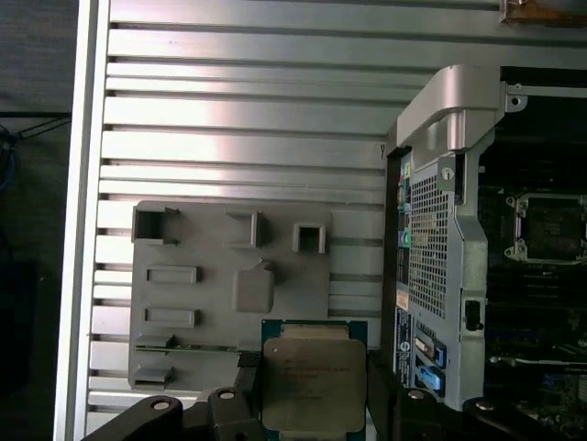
Estimate the distance from the camera to pixel (193,371). Reply in plain English.
=> It's roughly 39.9 centimetres from the lens.
What is the distance between the camera and pixel (116,101)? Reply in plain English.
=> Roughly 41.8 centimetres from the viewpoint.
How far away from the viewer does pixel (48,42) sit? Reply in plain English.
=> Estimated at 130.8 centimetres.
Estimate the real-world distance between pixel (31,98) and pixel (507,31). Reply in plain English.
=> About 150.1 centimetres, straight-line.
What's the distance to pixel (31,98) from the camera position? Reply in plain English.
=> About 130.1 centimetres from the camera.
Determine the distance from pixel (415,424) to pixel (193,371). Reply in plain English.
=> They're about 35.3 centimetres apart.
Estimate how far from the lens pixel (485,120) is. Reply in plain English.
=> That's 24.4 centimetres.
